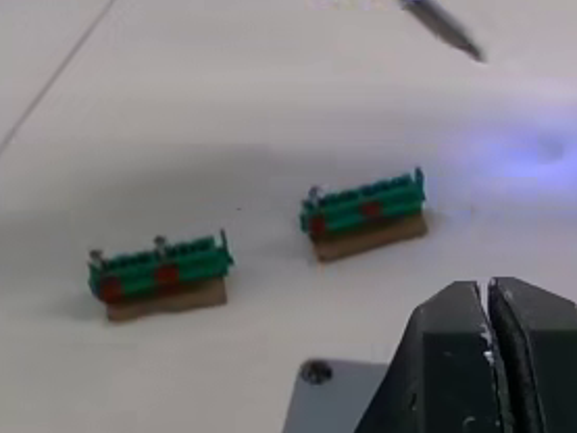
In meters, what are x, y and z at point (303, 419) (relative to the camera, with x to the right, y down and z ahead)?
(0.004, 0.049, 0.199)

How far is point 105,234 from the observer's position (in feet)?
1.099

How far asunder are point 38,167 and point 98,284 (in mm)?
95

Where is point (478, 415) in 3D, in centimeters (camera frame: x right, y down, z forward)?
(1.5, 1.6, 6.5)

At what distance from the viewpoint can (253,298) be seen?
30.2 centimetres

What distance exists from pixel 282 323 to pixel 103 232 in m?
0.088

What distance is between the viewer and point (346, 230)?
12.48 inches

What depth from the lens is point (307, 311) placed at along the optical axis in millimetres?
296

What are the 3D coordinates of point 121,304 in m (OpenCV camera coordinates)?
(-0.058, 0.032, 0.304)

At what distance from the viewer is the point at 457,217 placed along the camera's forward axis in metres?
0.325

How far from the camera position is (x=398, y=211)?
31.5cm

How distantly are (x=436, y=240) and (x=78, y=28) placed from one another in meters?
0.243

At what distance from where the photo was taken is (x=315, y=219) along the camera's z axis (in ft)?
1.018

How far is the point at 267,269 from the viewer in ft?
1.024

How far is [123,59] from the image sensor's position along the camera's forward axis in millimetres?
430
